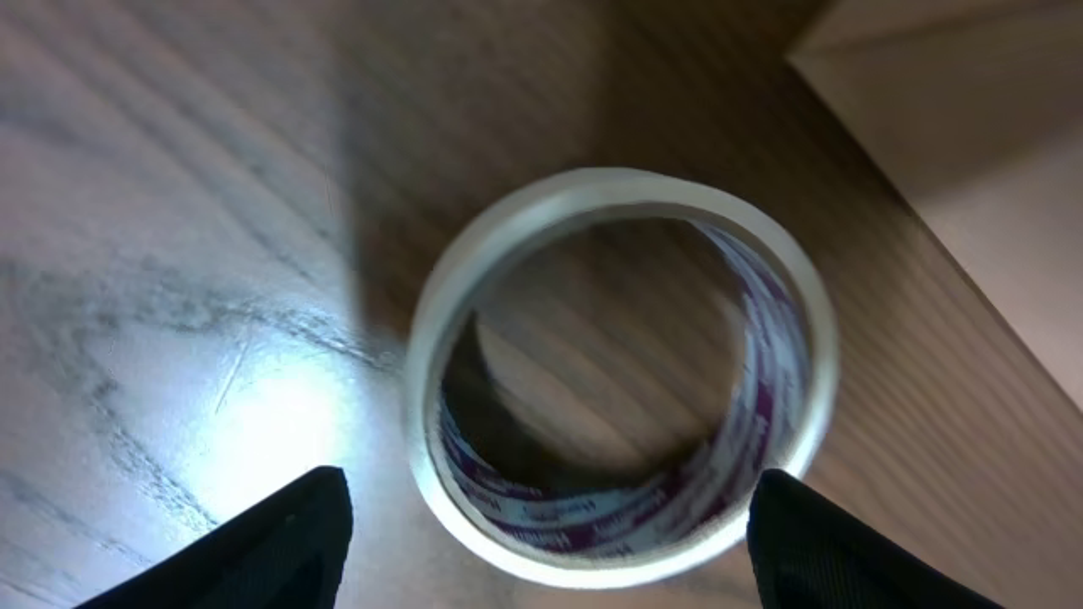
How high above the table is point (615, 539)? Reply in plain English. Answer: It's 0.017 meters up.
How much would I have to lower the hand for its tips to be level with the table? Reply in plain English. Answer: The tips are 0.039 meters up.
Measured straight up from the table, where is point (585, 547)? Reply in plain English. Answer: It's 0.020 meters up.
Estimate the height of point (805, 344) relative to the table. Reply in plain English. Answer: Its height is 0.023 meters.
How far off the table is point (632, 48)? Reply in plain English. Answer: It's 0.000 meters up.
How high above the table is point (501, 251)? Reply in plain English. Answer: It's 0.027 meters up.
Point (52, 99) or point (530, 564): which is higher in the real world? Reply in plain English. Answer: It's point (530, 564).
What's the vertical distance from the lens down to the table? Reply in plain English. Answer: It's 0.117 meters up.
